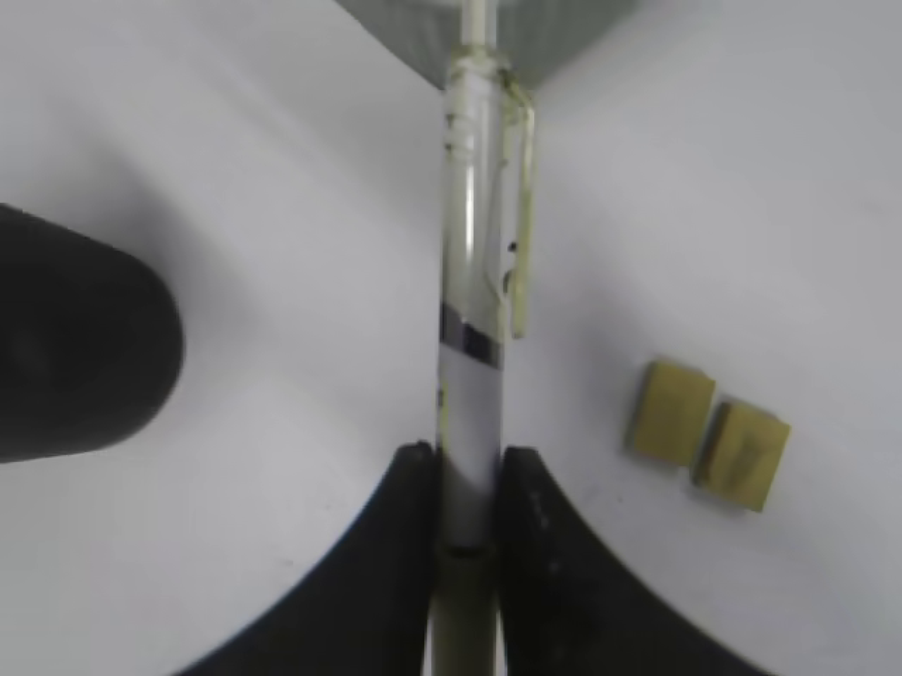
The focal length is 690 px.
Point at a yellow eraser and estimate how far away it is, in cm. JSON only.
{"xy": [743, 449], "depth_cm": 23.4}
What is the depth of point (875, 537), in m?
0.242
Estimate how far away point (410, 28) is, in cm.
20.1
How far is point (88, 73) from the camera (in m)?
0.267
